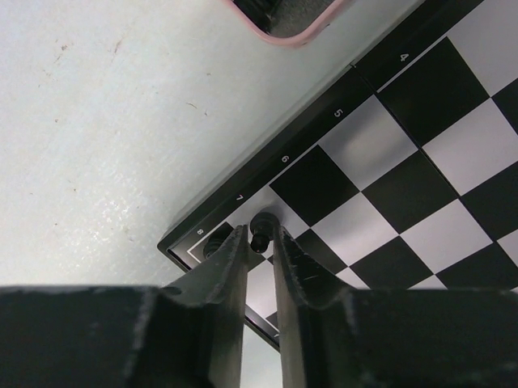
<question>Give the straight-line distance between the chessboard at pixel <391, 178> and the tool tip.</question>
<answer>It's 66 millimetres.</answer>
